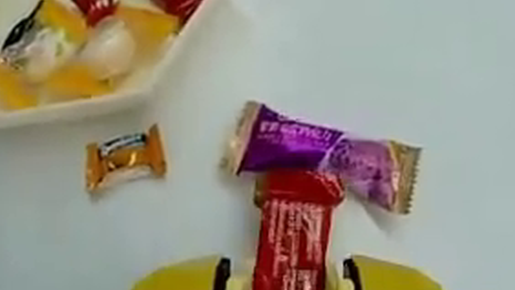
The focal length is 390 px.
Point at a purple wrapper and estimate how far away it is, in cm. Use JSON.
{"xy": [378, 168], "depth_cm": 16.7}
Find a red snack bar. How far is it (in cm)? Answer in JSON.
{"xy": [298, 201], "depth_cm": 14.3}
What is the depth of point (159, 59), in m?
0.187
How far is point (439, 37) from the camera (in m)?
0.239
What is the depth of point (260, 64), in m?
0.219
